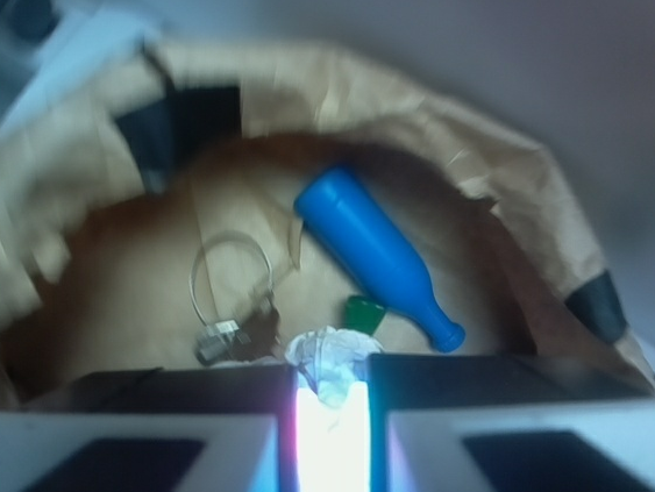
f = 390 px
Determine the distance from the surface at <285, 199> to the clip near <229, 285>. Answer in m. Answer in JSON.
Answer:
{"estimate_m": 0.056}
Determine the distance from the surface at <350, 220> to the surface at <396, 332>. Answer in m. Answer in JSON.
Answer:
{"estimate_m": 0.072}
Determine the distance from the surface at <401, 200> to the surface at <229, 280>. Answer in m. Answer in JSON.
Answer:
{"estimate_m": 0.106}
